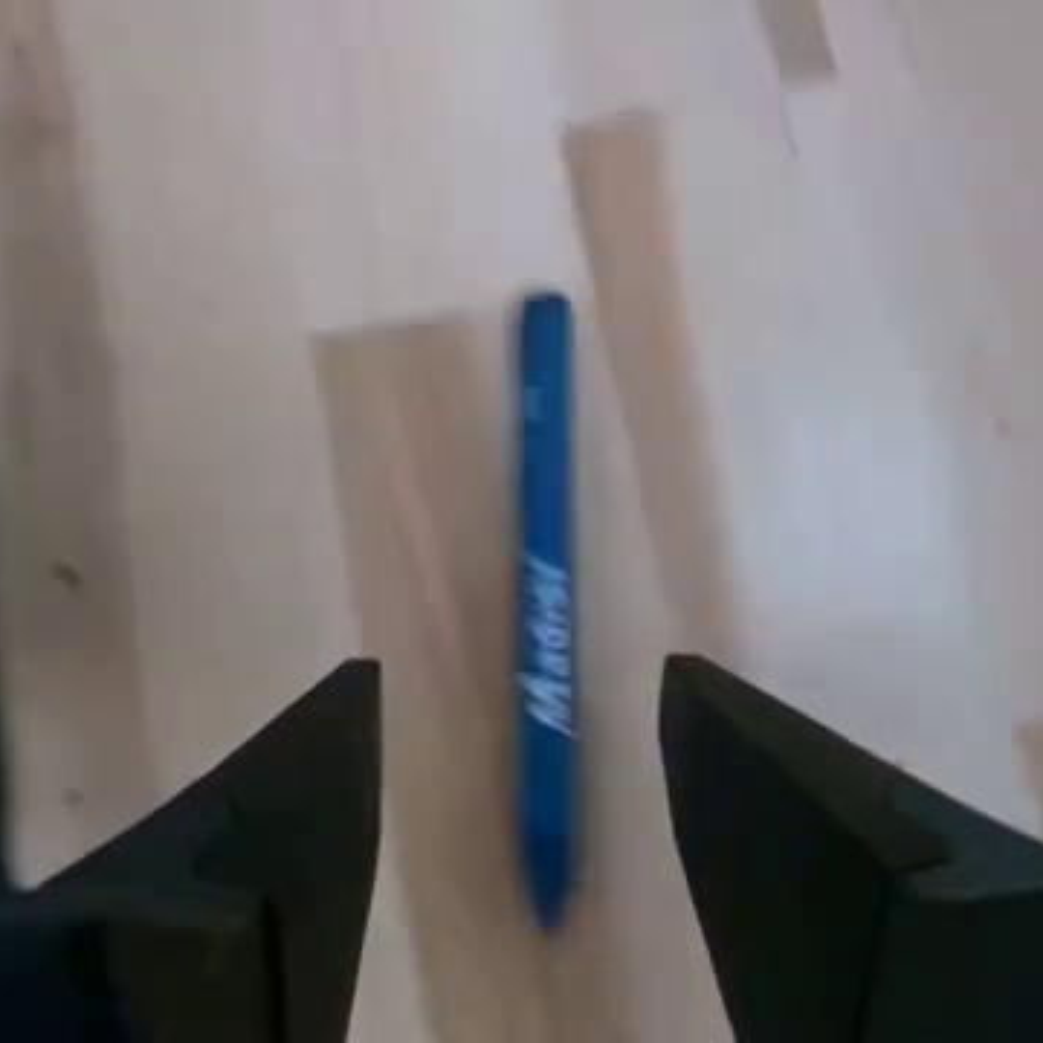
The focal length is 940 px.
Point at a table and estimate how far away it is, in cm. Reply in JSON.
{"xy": [931, 436], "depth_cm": 12.7}
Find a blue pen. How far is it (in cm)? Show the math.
Pixel: (540, 592)
Edges: (546, 291), (546, 931)
Span in pixels = 931 - 291 = 640 px
True span ≈ 8.5 cm
Distance from the camera = focal length × true span / span in pixels = 940 × 8.5 / 640 = 12.5 cm
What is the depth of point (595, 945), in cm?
12.1
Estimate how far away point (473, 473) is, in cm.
12.8
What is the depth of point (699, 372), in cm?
12.9
